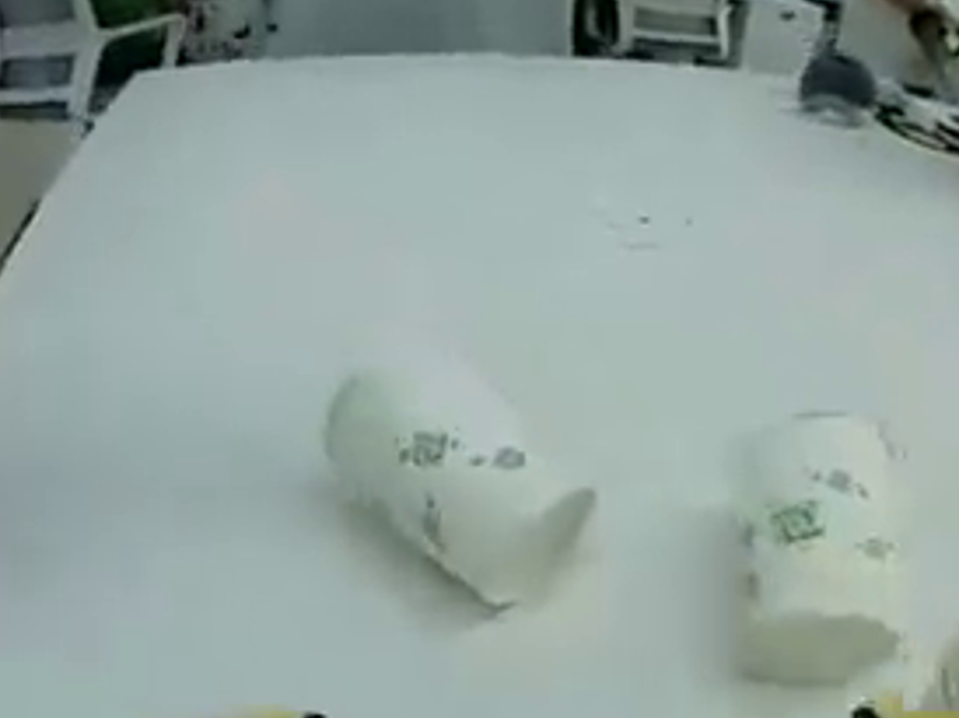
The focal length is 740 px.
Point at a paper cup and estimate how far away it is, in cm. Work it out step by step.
Pixel: (421, 443)
Edges: (401, 535), (509, 406)
Size in the image = √((509 - 401)² + (535 - 406)²) = 168 px
Physical size ≈ 6.0 cm
Depth = focal length × physical size / size in the image = 740 × 6.0 / 168 = 26.4 cm
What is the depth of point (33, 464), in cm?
27.5
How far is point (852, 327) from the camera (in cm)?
47.3
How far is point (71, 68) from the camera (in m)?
1.353
